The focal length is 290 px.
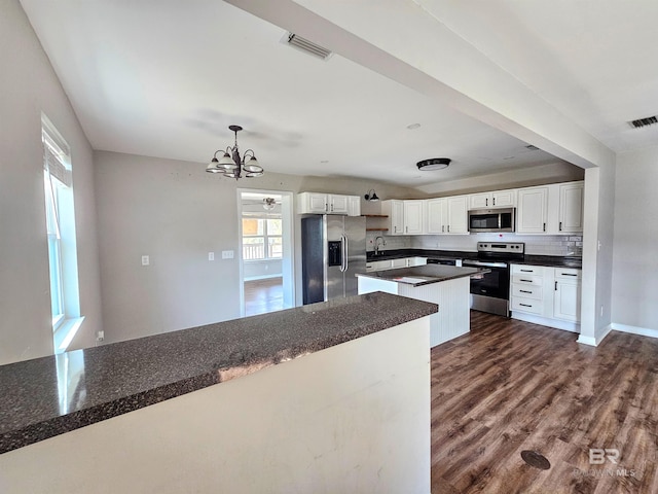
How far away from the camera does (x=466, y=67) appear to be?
1.61 meters

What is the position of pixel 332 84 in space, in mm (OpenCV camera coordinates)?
(26, -1157, 2062)

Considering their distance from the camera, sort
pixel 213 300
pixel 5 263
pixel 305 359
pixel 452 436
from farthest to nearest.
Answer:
pixel 213 300 > pixel 452 436 > pixel 5 263 > pixel 305 359

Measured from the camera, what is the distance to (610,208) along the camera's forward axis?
149 inches

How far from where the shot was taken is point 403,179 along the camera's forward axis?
5.73 metres

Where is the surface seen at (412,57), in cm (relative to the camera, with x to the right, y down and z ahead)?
(39, -88, 133)

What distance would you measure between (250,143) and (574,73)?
2.92 meters

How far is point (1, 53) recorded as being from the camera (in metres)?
1.18

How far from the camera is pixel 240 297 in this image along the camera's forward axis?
14.7 ft

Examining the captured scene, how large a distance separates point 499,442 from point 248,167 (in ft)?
9.29

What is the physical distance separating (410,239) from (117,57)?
6.07 meters

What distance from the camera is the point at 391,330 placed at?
121 centimetres

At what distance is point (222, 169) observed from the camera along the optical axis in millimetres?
2488

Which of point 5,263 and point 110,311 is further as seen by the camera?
point 110,311

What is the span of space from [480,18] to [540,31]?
1.29 feet

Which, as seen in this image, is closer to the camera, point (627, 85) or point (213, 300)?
point (627, 85)

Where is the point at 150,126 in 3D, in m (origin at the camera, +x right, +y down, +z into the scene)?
(-1.70, -1.15, 2.76)

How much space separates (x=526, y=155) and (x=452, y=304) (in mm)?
2348

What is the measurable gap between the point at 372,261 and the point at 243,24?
4594 millimetres

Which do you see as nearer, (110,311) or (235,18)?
(235,18)

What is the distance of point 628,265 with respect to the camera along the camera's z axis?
3836mm

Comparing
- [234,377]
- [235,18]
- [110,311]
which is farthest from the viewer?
[110,311]

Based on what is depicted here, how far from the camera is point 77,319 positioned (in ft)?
8.06
